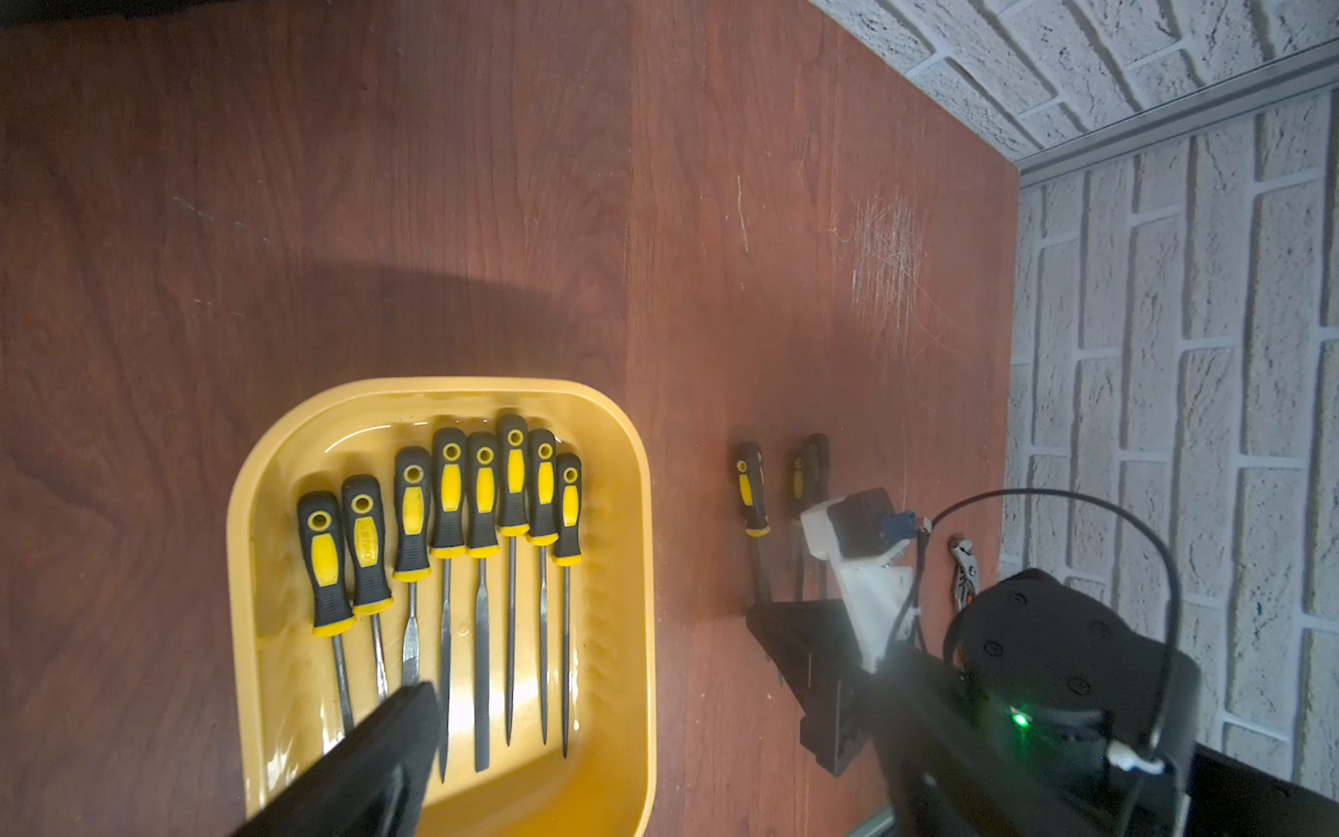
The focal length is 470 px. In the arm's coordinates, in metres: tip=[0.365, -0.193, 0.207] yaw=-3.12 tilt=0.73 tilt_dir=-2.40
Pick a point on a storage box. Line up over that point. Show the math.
Storage box: at (243, 506)
Where the gripper would land: (468, 529)
Offset right in the image ≈ -0.082 m
Offset up in the image ≈ 0.027 m
Image right, in the arm's axes = (cos(yaw), sin(yaw)) = (cos(-3.12), sin(-3.12)) = (-1.000, -0.022)
Image up, in the arm's axes = (-sin(yaw), cos(yaw)) = (0.022, -1.000)
Move = offset right × image right + offset up × image up = -0.082 × (-1.000, -0.022) + 0.027 × (0.022, -1.000) = (0.083, -0.025) m
Target = tip + move = (0.365, -0.193) + (0.083, -0.025) = (0.448, -0.218) m
Distance to move = √(0.083² + (-0.025)²) = 0.087 m
Lined up before moving (within 0.02 m)? 0.087 ≥ 0.02, so no
